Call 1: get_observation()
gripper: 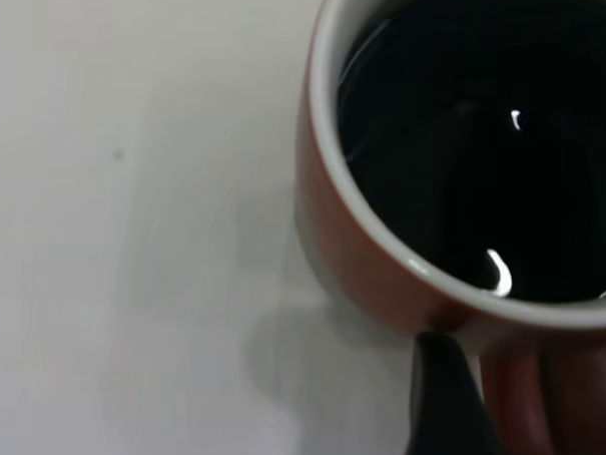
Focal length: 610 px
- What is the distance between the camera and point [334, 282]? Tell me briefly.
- Looks like 19.8 centimeters.
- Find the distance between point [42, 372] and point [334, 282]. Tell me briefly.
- 10.0 centimeters
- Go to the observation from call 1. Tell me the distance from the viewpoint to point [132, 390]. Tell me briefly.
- Looks like 19.8 centimeters.
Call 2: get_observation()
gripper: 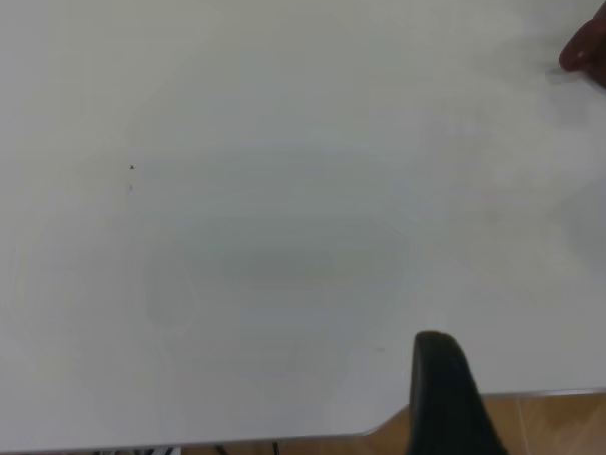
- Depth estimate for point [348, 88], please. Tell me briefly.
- That's 58.8 centimeters.
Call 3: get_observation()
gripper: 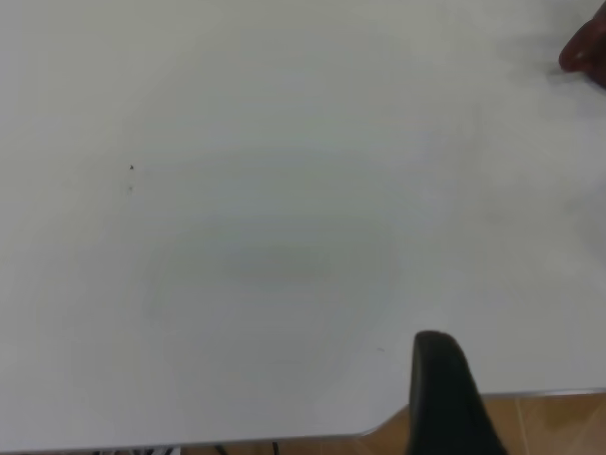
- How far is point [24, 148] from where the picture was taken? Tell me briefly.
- 55.3 centimeters from the camera.
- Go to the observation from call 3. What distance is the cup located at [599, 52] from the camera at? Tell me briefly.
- Depth: 55.8 centimeters.
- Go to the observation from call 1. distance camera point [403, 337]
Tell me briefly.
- About 18.8 centimeters.
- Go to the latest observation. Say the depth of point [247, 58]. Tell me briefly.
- Estimated at 60.2 centimeters.
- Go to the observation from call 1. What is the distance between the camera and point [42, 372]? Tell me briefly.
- That's 20.4 centimeters.
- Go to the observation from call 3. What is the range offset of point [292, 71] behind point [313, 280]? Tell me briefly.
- 9.6 centimeters more distance.
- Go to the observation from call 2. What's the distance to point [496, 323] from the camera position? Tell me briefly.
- Maybe 48.5 centimeters.
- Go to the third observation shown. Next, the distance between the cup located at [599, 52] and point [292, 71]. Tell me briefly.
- The distance is about 28.1 centimeters.
